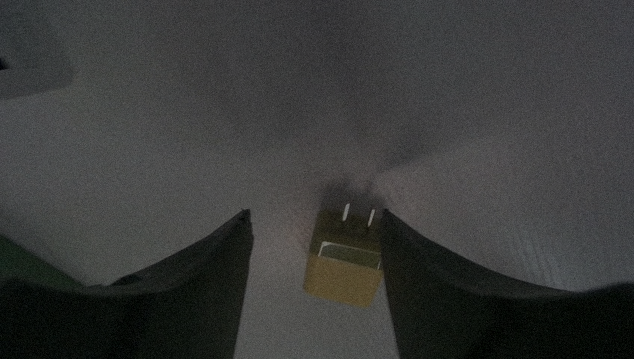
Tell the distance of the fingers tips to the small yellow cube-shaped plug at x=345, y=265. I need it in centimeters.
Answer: 3.7 centimetres.
